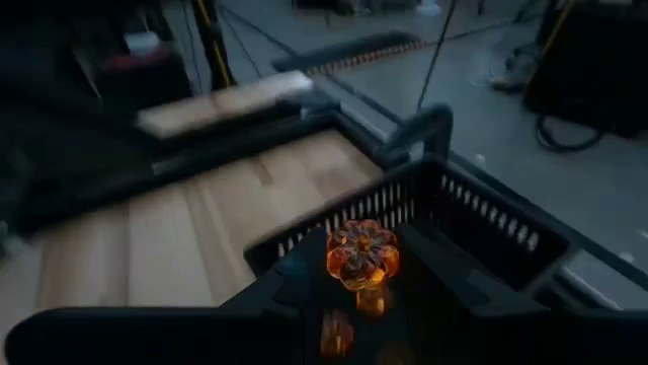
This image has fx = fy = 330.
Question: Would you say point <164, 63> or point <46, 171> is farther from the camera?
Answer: point <164, 63>

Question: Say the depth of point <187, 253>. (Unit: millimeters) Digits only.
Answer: 258

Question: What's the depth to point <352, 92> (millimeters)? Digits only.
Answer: 2307

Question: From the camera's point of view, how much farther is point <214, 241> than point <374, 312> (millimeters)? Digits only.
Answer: 57

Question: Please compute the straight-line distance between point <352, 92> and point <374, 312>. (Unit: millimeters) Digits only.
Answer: 2223

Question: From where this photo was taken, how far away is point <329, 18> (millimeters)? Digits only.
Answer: 3685

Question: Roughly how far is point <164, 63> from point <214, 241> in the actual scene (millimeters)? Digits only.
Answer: 2031

